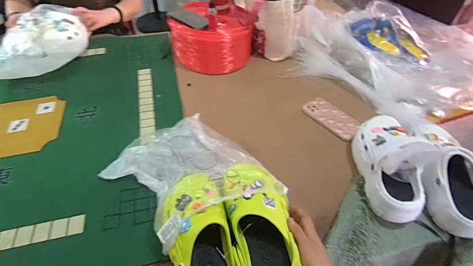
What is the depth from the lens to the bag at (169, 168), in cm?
56.7
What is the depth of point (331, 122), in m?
0.759
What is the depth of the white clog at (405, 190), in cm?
59.7
